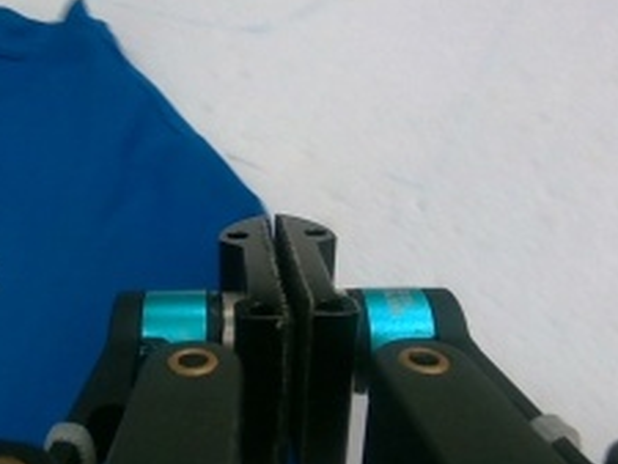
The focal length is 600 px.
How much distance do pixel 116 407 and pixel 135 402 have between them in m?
0.012

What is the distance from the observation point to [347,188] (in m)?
0.199

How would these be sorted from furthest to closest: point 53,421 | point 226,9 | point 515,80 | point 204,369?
point 226,9, point 515,80, point 53,421, point 204,369

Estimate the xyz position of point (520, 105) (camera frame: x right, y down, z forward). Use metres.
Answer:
(0.070, -0.042, 0.220)

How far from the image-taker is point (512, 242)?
7.30 inches

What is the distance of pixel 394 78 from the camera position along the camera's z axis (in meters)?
0.230

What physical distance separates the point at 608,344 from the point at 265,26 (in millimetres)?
172

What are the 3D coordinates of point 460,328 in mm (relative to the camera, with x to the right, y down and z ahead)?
(21, 14, 90)

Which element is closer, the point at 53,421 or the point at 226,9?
the point at 53,421

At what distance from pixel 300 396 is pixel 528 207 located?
0.127 meters

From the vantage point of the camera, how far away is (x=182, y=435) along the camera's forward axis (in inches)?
2.28

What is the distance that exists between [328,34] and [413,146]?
6.9 cm

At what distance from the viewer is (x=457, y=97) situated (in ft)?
0.732

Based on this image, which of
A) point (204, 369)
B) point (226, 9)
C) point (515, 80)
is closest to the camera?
point (204, 369)

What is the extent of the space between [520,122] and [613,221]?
0.045 m

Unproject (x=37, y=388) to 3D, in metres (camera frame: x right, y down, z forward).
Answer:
(-0.075, 0.043, 0.154)

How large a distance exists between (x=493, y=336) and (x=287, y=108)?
10.8 cm

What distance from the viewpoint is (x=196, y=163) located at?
0.198 metres

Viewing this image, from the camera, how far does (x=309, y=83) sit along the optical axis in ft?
0.754

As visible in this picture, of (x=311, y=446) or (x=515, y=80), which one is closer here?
(x=311, y=446)

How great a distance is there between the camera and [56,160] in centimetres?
20.3

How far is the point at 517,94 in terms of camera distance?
223mm

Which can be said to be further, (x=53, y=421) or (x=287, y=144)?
(x=287, y=144)
